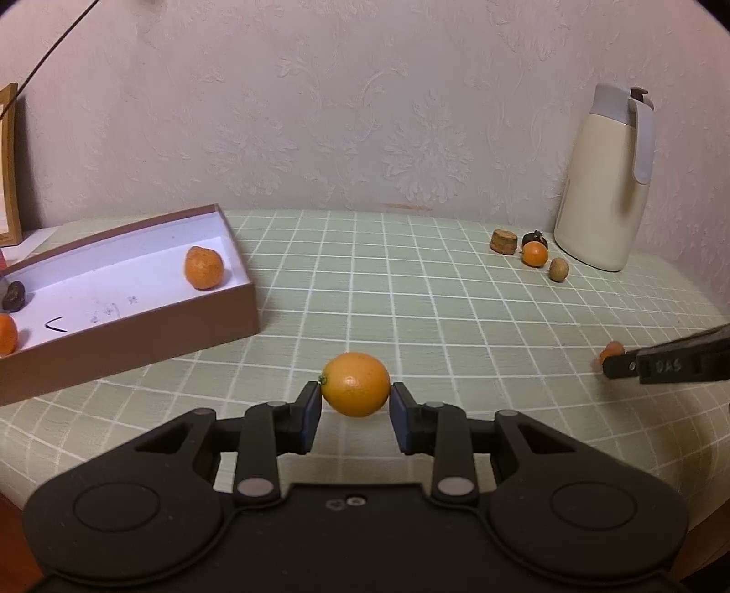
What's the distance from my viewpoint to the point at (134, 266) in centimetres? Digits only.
33
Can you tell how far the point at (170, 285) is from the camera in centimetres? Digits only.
30
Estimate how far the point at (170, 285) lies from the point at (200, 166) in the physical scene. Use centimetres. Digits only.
26
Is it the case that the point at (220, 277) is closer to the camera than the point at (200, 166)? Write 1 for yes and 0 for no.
1
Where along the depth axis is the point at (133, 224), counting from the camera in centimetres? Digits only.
33
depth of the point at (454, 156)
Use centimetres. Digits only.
45
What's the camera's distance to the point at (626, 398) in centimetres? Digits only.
21
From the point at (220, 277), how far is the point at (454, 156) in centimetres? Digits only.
36
